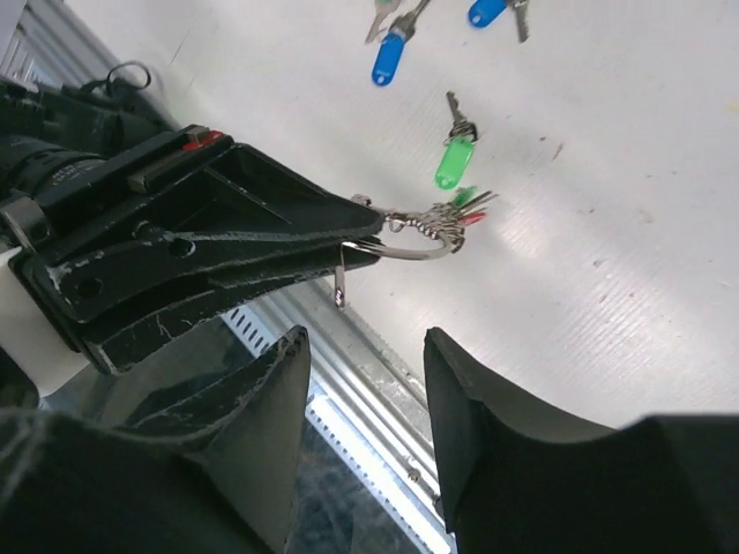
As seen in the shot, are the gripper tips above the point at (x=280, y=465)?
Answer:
Yes.
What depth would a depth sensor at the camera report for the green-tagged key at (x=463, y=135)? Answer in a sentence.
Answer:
That's 39.9 cm.
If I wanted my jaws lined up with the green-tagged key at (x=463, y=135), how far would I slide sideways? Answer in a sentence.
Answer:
It's 8.3 cm to the right.
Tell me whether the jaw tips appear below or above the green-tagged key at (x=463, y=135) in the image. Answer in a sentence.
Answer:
The jaw tips appear below the green-tagged key at (x=463, y=135) in the image.
